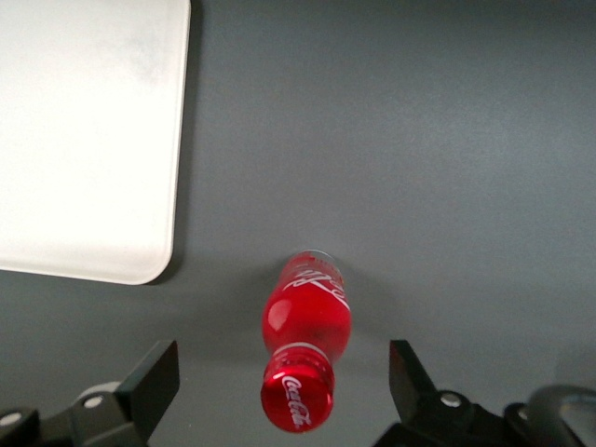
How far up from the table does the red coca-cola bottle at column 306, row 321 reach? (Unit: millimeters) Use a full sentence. The red coca-cola bottle at column 306, row 321 rises 185 mm from the table.
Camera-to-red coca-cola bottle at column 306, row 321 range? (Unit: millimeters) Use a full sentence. The red coca-cola bottle at column 306, row 321 has a depth from the camera of 177 mm.
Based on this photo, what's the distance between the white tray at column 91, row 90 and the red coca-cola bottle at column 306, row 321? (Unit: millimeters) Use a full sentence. The direct distance between the white tray at column 91, row 90 and the red coca-cola bottle at column 306, row 321 works out to 275 mm.
